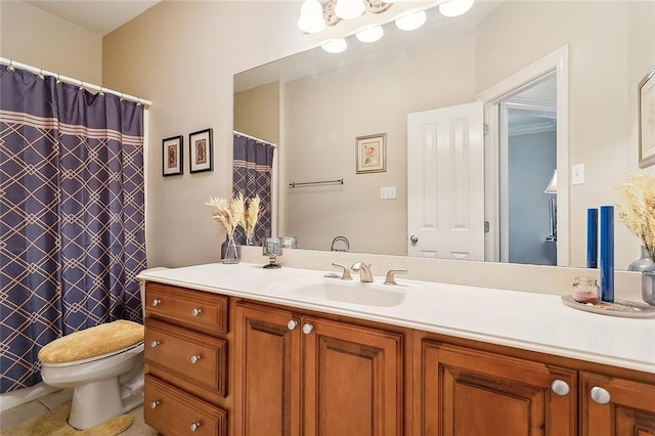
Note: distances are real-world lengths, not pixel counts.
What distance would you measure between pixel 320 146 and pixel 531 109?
0.94m

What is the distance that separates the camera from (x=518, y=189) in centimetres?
117

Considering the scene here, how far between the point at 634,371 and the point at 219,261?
6.18 ft

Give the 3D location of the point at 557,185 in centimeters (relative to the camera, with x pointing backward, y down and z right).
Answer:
(-109, -11, 80)

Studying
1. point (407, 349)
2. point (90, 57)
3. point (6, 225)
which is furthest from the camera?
point (90, 57)

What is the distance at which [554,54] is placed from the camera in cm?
110

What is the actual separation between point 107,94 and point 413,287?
241 centimetres

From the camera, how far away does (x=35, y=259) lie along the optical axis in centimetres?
186

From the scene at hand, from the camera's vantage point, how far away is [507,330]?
0.75m

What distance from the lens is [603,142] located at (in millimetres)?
1010

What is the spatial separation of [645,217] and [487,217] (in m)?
0.44

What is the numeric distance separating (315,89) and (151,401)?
1.73 metres

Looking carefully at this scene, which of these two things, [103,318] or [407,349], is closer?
[407,349]

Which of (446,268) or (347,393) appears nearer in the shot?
(347,393)

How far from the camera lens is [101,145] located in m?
2.18

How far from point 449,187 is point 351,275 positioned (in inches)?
22.5

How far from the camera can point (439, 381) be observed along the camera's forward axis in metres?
0.79

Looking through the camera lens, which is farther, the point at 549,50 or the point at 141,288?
the point at 141,288

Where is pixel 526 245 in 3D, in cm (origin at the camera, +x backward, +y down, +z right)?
(-115, 10, 73)

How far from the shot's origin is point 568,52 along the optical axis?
107cm

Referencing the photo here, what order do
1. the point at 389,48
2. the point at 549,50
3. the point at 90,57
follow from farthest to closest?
1. the point at 90,57
2. the point at 389,48
3. the point at 549,50

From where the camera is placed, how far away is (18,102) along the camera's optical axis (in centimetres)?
182

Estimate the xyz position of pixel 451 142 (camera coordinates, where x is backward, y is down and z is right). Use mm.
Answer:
(-1320, -317, 523)
